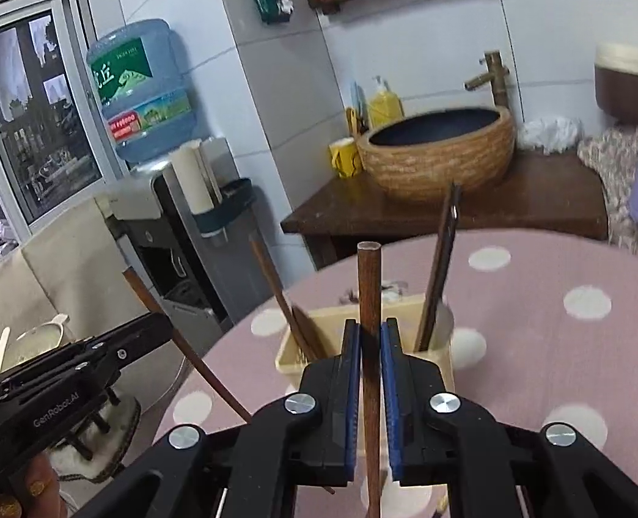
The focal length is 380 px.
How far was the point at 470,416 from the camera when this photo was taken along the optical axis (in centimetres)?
7.1

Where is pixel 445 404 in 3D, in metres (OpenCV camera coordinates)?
(0.027, 0.033, 0.075)

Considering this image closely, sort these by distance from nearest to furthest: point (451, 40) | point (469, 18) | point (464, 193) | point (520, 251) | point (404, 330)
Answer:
point (404, 330), point (520, 251), point (464, 193), point (469, 18), point (451, 40)

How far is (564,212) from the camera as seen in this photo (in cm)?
59.3

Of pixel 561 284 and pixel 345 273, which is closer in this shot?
pixel 561 284

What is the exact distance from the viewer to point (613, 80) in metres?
0.559

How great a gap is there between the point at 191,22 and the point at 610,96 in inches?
42.87

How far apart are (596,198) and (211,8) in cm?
102.0

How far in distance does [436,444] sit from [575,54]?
1.087m

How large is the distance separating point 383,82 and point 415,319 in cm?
95.4

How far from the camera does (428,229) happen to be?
75.6 centimetres

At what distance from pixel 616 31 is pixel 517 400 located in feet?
3.171

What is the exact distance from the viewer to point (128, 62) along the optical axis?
78.0cm

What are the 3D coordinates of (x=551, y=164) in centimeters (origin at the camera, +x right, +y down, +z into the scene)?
(56.6, -23.0, 77.3)

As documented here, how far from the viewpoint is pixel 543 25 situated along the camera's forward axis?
0.722m

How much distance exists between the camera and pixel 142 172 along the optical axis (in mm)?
941

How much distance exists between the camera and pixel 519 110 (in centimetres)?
90.3

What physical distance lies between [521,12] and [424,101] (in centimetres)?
41.6

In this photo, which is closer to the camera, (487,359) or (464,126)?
(487,359)

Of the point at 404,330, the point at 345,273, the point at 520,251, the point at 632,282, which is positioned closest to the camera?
the point at 404,330

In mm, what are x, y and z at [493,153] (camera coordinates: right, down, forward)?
(364, -221, 707)

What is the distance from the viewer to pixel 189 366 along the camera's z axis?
1.340 meters

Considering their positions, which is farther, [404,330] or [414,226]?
[414,226]
